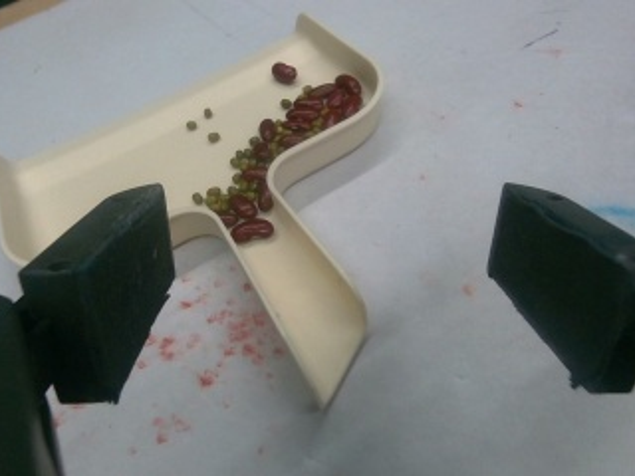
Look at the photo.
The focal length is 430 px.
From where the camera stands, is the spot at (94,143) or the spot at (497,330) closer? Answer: the spot at (497,330)
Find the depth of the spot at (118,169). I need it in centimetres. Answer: around 20.3 cm
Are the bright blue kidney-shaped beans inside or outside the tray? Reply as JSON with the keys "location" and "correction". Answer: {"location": "inside the tray", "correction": "The kidney-shaped beans are dark red, not bright blue."}
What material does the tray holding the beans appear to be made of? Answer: Plastic
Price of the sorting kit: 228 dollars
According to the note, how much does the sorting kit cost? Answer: 228 dollars
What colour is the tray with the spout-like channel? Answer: Cream or off-white
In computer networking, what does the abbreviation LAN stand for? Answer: Local area network
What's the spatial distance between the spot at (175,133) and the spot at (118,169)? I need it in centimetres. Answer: around 3.3 cm
